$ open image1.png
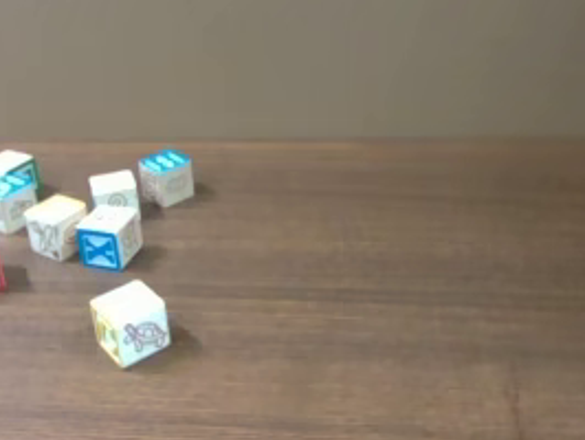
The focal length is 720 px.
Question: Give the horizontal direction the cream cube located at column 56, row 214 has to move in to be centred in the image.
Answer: Right.

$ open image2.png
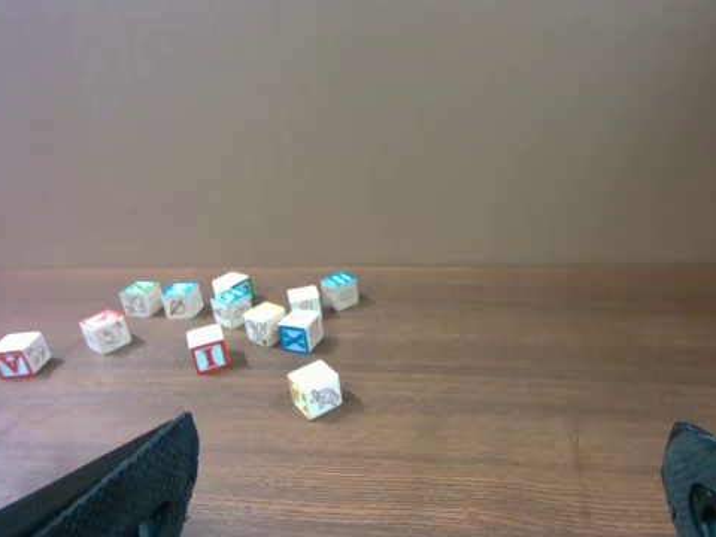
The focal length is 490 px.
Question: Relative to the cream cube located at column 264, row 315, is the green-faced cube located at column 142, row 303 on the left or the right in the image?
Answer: Left.

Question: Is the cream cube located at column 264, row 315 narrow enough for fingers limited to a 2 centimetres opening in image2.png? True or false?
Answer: False.

